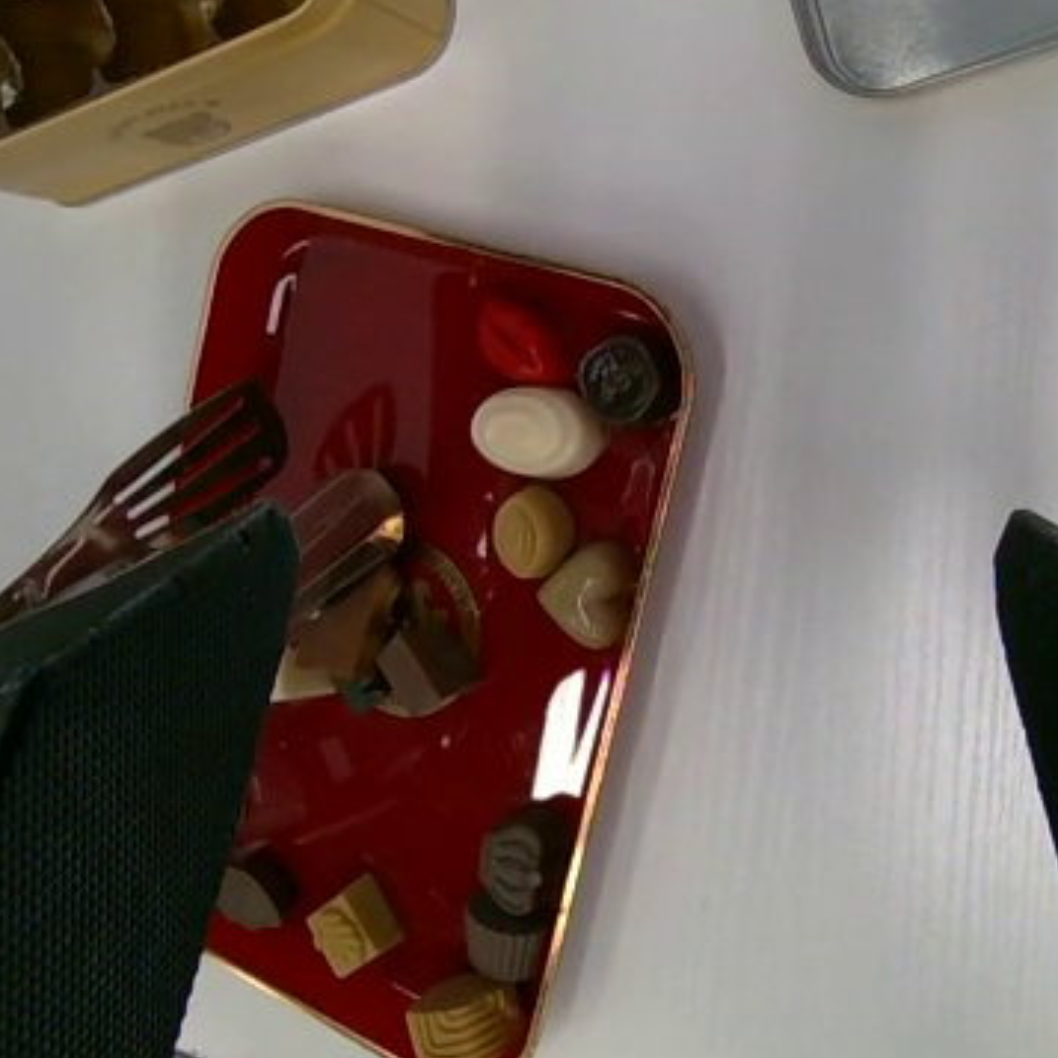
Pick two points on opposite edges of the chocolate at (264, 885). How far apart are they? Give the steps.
Real span ~ 2.4 cm
Edge pixels: (230, 920), (284, 866)
Span in the image = sqrt((284 - 230)**2 + (920 - 866)**2) = 76 px
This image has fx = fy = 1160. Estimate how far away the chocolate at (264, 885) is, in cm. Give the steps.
Depth = focal length * real span / span in the image = 1160 * 2.4 / 76 = 36.6 cm
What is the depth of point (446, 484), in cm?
35.2
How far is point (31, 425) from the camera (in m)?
0.423
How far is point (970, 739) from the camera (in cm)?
29.6
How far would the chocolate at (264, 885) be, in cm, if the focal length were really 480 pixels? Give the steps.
Depth = focal length * real span / span in the image = 480 * 2.4 / 76 = 15.2 cm
